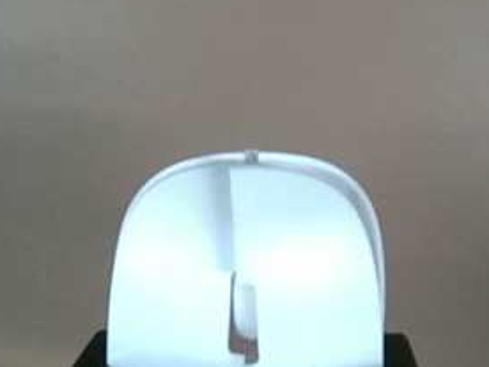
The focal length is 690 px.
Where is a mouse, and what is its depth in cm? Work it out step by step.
Position in the image: (245, 325)
Edge pixels: (108, 349), (381, 349)
Size in pixels = 381 − 108 = 273 px
Actual size ≈ 5.2 cm
Depth = focal length × actual size ÷ size in pixels = 690 × 5.2 ÷ 273 = 13.1 cm
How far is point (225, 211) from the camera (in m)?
0.129
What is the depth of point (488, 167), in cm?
32.4
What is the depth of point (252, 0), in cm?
31.8
